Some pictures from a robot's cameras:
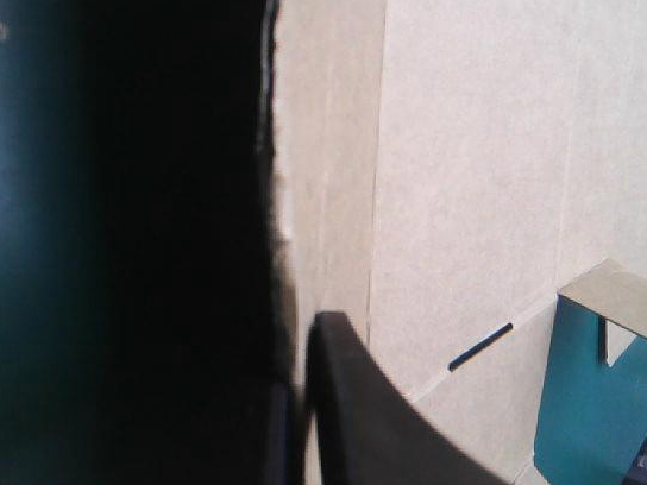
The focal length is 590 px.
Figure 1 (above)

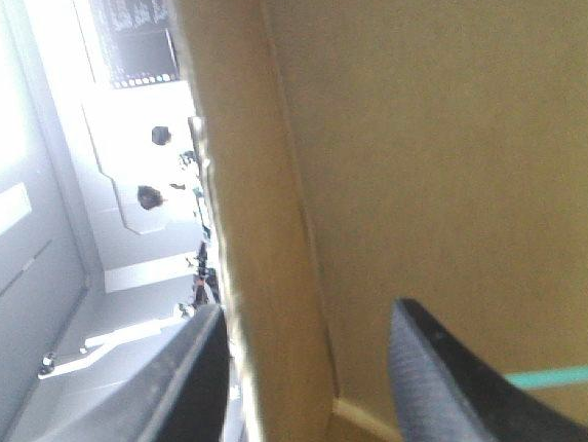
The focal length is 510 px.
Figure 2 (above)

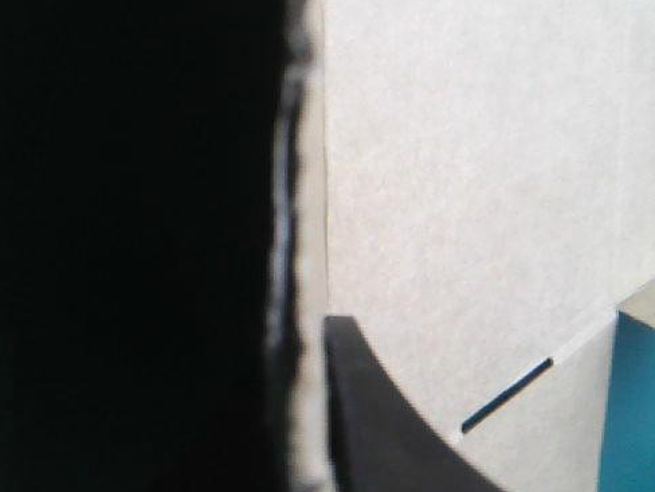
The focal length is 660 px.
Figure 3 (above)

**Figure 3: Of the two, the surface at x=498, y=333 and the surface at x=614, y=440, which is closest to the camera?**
the surface at x=498, y=333

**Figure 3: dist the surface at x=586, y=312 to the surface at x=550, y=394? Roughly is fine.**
3 cm

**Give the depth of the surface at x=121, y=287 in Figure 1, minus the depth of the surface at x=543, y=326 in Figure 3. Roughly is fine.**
-11 cm

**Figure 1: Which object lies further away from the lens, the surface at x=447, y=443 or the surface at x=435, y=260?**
the surface at x=435, y=260

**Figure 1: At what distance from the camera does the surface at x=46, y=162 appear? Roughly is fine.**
10 cm

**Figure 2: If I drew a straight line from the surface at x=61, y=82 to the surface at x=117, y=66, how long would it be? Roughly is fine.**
43 cm

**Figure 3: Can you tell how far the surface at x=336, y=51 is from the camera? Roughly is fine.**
14 cm

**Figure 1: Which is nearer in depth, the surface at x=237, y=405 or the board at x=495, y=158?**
the surface at x=237, y=405

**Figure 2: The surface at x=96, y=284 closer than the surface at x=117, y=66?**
no

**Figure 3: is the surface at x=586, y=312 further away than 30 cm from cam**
no

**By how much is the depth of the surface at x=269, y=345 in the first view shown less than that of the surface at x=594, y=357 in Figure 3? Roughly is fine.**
16 cm

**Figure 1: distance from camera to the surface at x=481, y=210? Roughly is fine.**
22 cm

